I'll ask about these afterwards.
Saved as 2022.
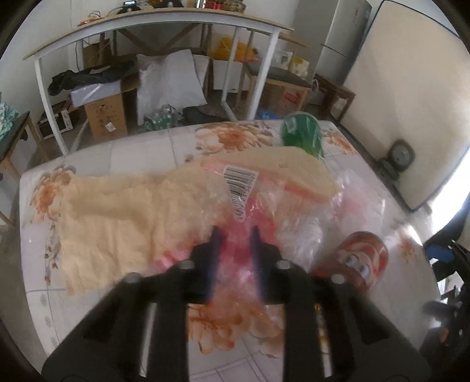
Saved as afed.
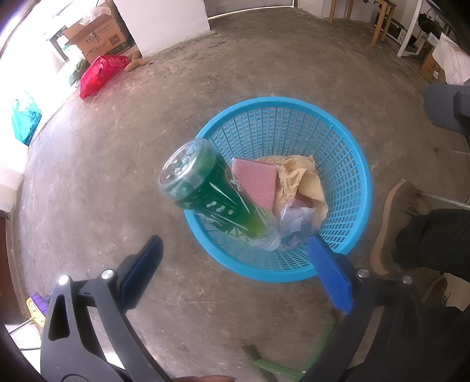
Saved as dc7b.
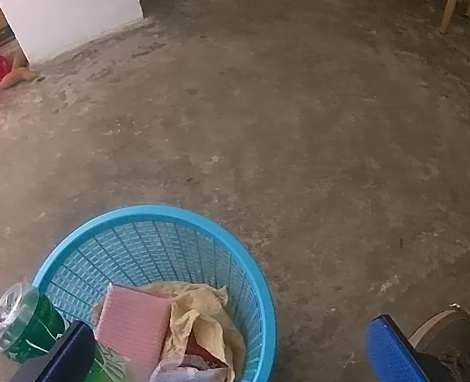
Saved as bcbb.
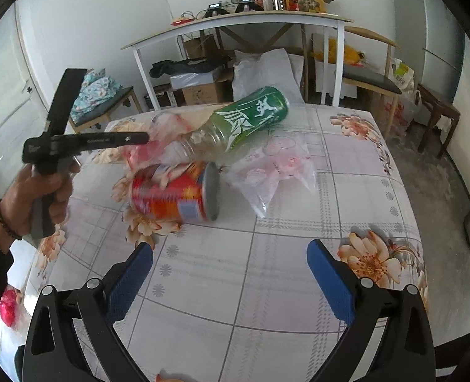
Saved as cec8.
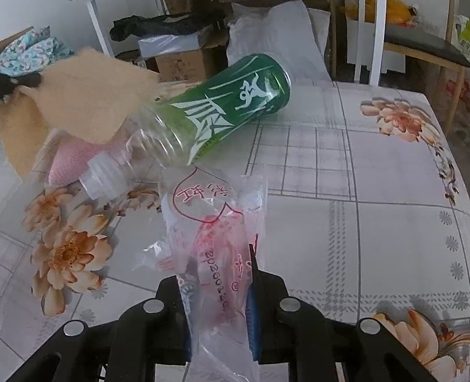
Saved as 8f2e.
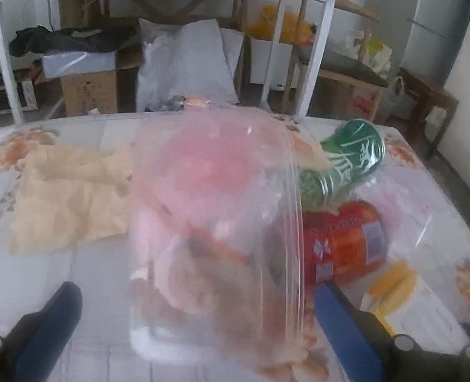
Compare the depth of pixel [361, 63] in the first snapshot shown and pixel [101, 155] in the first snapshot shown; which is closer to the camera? Comparing pixel [361, 63] in the first snapshot shown with pixel [101, 155] in the first snapshot shown, the nearer to the camera is pixel [101, 155] in the first snapshot shown.
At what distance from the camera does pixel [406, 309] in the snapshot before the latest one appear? The estimated depth of pixel [406, 309] in the snapshot before the latest one from the camera is 5.2 in.
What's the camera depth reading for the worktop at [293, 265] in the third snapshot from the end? The worktop at [293, 265] in the third snapshot from the end is at a depth of 6.8 in.
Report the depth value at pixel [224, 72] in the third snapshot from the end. In camera coordinates, pixel [224, 72] in the third snapshot from the end has a depth of 44.5 in.
